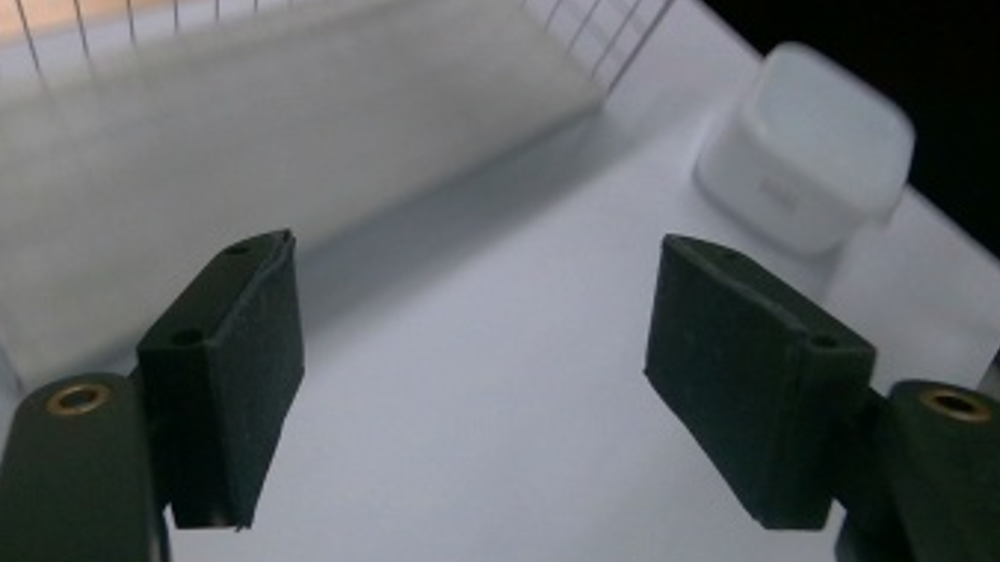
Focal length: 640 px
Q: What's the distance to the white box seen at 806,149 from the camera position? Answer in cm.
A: 39.2cm
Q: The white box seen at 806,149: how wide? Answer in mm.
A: 112mm
